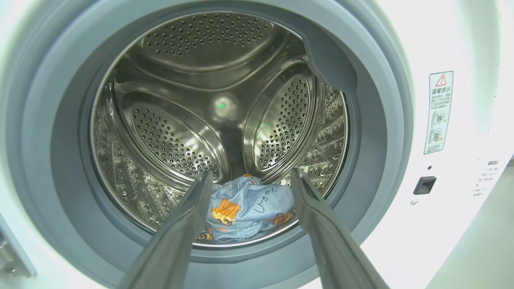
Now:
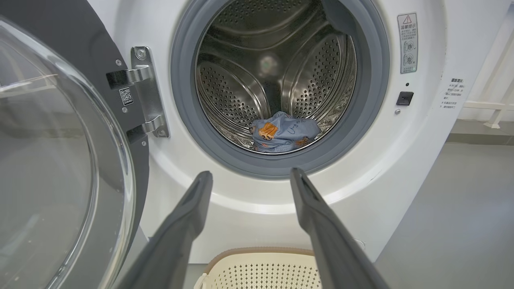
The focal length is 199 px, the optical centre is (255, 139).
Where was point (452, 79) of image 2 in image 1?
[489, 162]
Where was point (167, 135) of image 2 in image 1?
[27, 273]
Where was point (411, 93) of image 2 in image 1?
[433, 178]
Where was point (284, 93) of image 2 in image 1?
[246, 141]
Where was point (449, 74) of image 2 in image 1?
[487, 158]
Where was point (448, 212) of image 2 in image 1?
hidden
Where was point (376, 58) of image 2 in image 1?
[396, 136]
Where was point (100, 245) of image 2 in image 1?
out of view
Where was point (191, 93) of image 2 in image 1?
[64, 205]
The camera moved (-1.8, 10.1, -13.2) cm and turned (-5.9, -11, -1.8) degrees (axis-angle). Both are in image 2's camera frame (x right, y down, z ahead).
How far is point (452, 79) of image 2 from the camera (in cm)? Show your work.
Same point in image 1: (489, 162)
Lens distortion: too large to triangulate
Depth ≈ 27.2 cm
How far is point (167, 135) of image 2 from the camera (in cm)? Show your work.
Same point in image 1: (27, 273)
Lens distortion: too large to triangulate
Depth ≈ 33.4 cm
